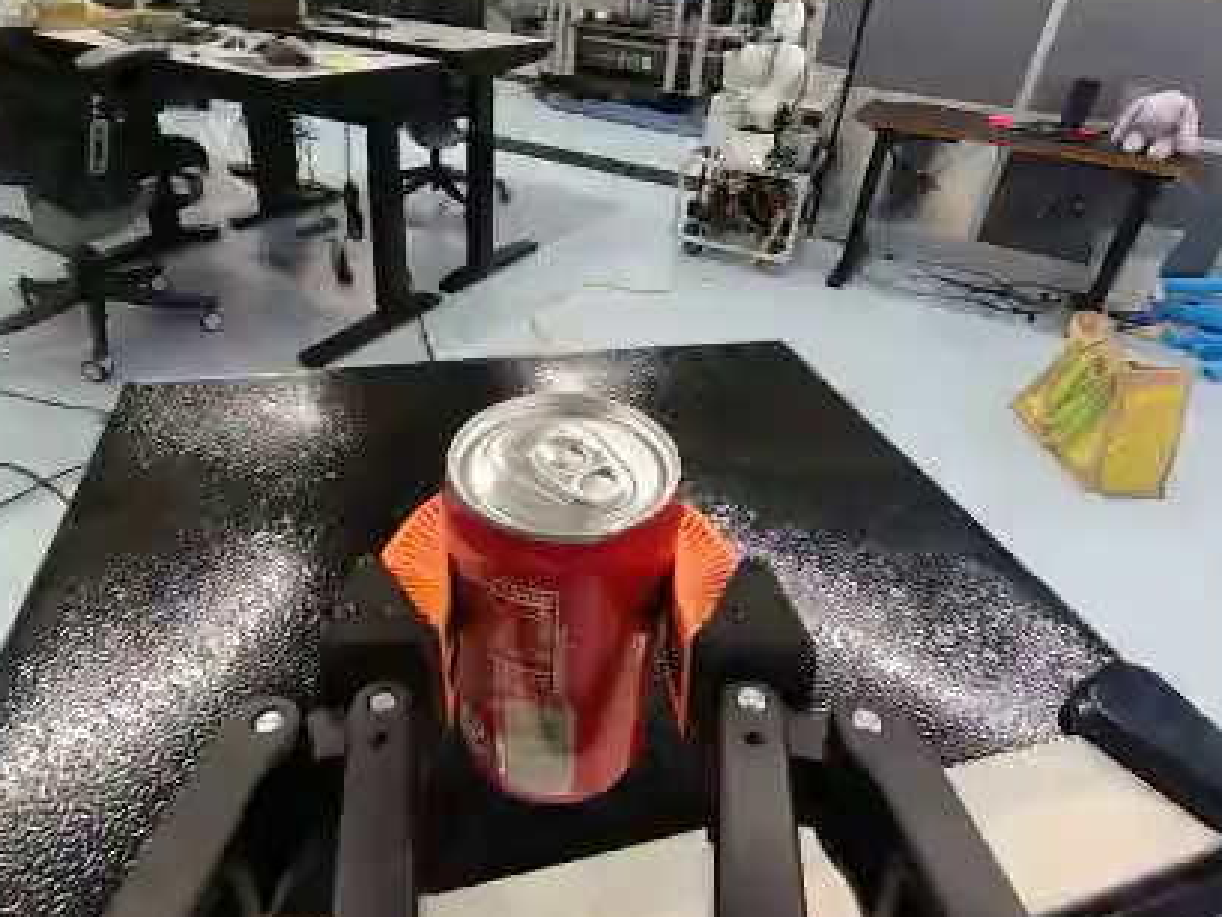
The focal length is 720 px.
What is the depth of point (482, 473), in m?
0.163
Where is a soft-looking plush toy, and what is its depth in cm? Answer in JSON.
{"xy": [1163, 117], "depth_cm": 225.9}
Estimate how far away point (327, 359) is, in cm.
207.0
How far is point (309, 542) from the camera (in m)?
0.341
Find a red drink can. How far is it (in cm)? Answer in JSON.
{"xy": [566, 482], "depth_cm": 16.2}
